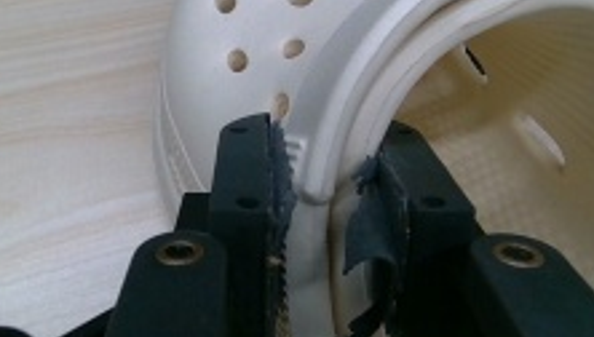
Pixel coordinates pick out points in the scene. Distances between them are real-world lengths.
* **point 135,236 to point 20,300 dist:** 3.9 cm.
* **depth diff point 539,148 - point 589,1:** 7.3 cm.
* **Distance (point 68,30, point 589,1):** 20.4 cm.
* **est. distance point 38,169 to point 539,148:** 16.5 cm.
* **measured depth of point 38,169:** 20.0 cm.
